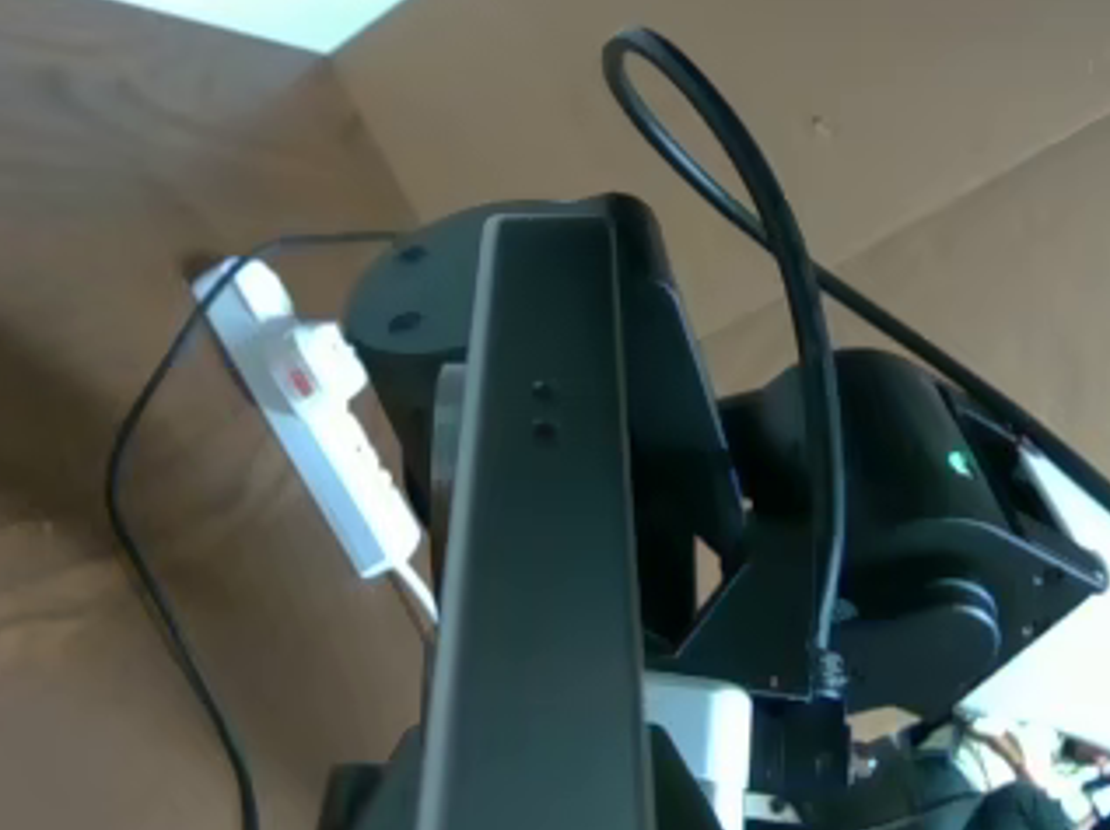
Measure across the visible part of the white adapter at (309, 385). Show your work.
Real span ≈ 20.8 cm
Edge pixels: (232, 259), (413, 555)
Span in pixels = √((413 - 232)² + (555 - 259)²) = 347 px
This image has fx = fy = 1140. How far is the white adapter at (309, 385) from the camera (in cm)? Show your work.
Depth = focal length × real span / span in pixels = 1140 × 20.8 / 347 = 68.3 cm
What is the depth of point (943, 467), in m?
0.271
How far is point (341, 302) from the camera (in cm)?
85.3
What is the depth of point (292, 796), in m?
0.533
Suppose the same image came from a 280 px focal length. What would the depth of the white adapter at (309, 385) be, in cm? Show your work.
Depth = focal length × real span / span in pixels = 280 × 20.8 / 347 = 16.8 cm
